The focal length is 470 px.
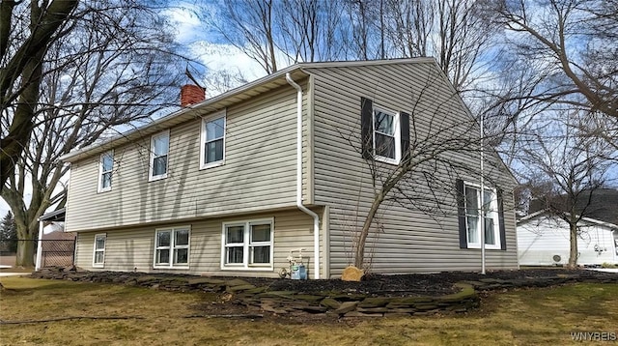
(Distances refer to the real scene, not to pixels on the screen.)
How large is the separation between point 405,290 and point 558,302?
2968mm

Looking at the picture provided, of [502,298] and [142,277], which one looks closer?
[502,298]

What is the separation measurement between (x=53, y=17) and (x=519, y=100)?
9.37 m

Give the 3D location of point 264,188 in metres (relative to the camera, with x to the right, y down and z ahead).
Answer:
(-0.91, 0.32, 9.59)

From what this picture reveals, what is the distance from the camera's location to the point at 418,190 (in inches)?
446

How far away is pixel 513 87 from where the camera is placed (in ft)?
33.2

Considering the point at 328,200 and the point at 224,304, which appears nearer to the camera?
the point at 224,304

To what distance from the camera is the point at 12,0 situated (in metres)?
8.90

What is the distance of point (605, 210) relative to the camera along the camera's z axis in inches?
1025

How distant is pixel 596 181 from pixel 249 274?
1821 centimetres

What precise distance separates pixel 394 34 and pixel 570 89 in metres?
13.2

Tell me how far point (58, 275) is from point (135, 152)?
174 inches

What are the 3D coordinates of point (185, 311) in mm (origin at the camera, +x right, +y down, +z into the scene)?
(-1827, 2056, 6992)

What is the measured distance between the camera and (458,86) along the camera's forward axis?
20.9 meters

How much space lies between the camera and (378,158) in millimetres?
10273

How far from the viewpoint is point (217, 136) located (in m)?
11.2

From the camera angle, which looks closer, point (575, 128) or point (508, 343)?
point (508, 343)

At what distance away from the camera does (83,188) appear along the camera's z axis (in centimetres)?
1628

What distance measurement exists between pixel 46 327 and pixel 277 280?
12.2 feet

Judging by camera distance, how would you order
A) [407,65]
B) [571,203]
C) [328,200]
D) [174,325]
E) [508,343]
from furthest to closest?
[571,203], [407,65], [328,200], [174,325], [508,343]

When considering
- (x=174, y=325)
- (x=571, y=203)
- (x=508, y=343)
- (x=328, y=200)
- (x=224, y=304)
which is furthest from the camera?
(x=571, y=203)

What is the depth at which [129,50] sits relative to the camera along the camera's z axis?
921 cm

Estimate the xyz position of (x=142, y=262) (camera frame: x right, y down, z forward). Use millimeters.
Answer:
(-4825, 2588, 13648)
